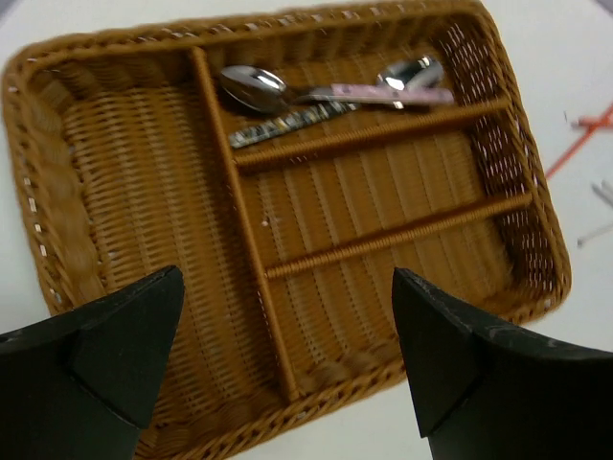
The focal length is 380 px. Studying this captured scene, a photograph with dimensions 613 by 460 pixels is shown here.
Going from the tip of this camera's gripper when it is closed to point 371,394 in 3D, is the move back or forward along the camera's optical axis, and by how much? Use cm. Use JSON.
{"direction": "forward", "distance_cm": 12.2}

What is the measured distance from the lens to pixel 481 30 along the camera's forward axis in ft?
1.104

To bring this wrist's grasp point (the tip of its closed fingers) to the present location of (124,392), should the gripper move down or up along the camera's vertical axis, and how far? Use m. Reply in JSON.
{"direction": "down", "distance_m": 0.026}

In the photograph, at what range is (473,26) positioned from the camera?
34.0cm

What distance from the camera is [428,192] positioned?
364mm

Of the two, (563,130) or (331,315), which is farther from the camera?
(563,130)

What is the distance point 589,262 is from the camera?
42.2cm

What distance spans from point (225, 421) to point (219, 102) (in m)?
0.252

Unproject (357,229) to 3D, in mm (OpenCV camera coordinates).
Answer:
(53, -4, 341)

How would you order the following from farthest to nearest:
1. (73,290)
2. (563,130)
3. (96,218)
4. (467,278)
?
(563,130) > (467,278) > (96,218) > (73,290)

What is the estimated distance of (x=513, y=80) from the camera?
1.094ft

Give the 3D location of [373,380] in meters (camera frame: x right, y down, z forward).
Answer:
(0.054, 0.109, 0.277)

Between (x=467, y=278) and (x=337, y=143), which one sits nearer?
(x=337, y=143)

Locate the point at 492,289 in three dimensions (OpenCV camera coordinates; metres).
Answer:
(0.192, 0.056, 0.371)

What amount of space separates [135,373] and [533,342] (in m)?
0.102

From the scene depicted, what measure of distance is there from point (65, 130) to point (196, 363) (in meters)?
0.202

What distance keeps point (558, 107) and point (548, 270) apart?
217mm

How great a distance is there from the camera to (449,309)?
0.098m

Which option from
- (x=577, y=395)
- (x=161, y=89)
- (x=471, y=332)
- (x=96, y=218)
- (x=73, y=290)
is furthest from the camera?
(x=161, y=89)

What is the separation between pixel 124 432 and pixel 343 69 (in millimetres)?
338

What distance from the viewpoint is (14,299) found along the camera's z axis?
0.885 feet

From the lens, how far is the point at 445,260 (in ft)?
1.188

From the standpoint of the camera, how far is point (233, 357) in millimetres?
300

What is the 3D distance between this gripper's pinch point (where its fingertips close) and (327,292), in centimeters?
18.4

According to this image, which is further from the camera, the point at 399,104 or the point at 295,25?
the point at 399,104

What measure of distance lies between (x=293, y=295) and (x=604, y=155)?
41.7 cm

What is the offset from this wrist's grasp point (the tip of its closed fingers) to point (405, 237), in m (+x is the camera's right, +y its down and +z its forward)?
(0.087, -0.014, 0.141)
